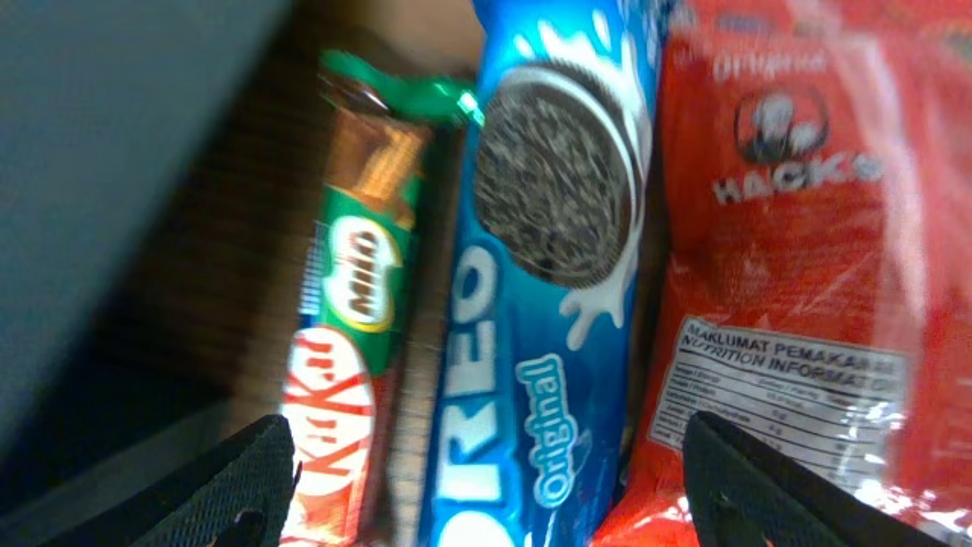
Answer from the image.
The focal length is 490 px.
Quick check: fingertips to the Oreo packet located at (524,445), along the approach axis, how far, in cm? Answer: Around 0.7 cm to go.
